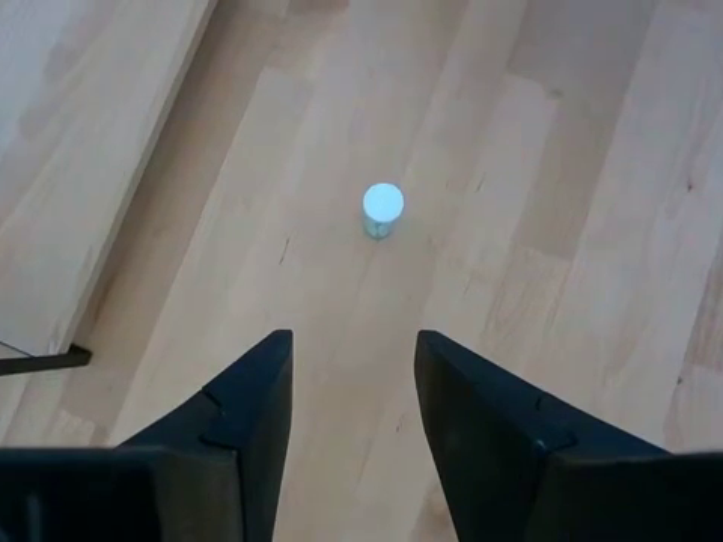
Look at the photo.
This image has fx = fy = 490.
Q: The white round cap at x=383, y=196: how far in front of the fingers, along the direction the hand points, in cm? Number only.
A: 22.6
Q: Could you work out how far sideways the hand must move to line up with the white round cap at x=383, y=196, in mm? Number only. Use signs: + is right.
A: 39
